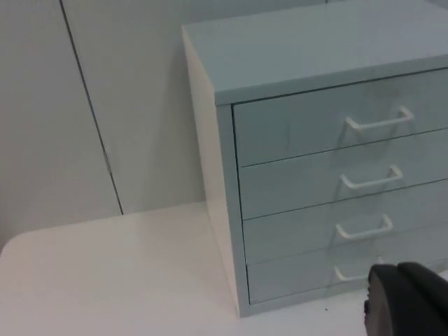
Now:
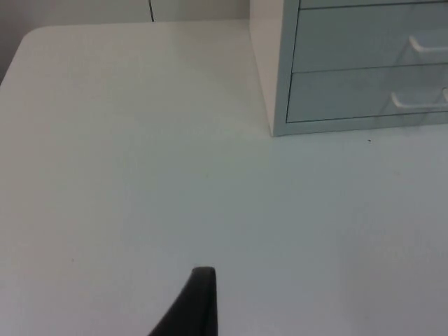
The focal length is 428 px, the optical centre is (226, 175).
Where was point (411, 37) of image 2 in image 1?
[337, 225]
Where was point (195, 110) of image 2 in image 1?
[166, 300]
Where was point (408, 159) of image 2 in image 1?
[363, 325]
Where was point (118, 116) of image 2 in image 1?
[94, 317]
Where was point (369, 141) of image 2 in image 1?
[325, 309]
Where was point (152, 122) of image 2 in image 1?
[127, 319]
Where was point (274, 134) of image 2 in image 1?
[241, 316]
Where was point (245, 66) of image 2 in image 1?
[207, 246]
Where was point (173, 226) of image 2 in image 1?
out of view
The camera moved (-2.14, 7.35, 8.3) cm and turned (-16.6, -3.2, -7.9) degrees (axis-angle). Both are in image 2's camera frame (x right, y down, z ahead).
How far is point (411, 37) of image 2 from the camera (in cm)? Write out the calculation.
Same point in image 1: (337, 225)
Lens distortion: small
Corrected for the turn = (337, 225) rotated by (16.6, 3.2, 7.9) degrees = (364, 117)
Shift in y = 117 - 37 = 80 px
Pixels from centre = 117 - 175 = -58 px
Depth = (focal length × move down - pixels from centre × move ahead) / shift = (428 × 7.35 - (-58) × 8.3) / 80 = (3145.8 - (-481.4)) / 80 = 3627.2 / 80 = 45.3 cm
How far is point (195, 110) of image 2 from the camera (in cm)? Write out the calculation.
Same point in image 1: (166, 300)
Lens distortion: small
Corrected for the turn = (166, 300) rotated by (16.6, 3.2, 7.9) degrees = (185, 165)
Shift in y = 165 - 110 = 55 px
Pixels from centre = 165 - 175 = -10 px
Depth = (focal length × move down - pixels from centre × move ahead) / shift = (428 × 7.35 - (-10) × 8.3) / 55 = (3145.8 - (-83)) / 55 = 3228.8 / 55 = 58.7 cm
